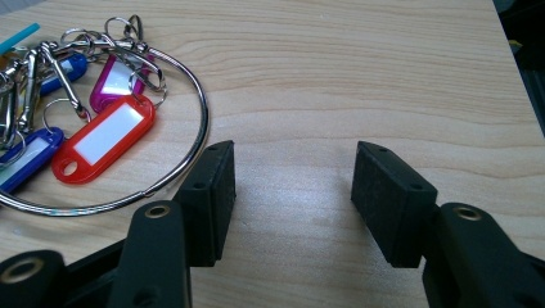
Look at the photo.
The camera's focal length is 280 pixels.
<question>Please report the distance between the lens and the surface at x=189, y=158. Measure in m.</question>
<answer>0.116 m</answer>
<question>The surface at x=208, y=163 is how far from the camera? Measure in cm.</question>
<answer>8.1 cm</answer>
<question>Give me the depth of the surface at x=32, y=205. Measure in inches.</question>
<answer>4.0 in</answer>
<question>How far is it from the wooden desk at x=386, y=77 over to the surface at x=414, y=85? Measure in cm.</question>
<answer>1.4 cm</answer>
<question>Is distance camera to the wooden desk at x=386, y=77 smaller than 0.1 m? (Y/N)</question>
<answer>N</answer>
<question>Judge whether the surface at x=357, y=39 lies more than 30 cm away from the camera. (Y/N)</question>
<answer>N</answer>
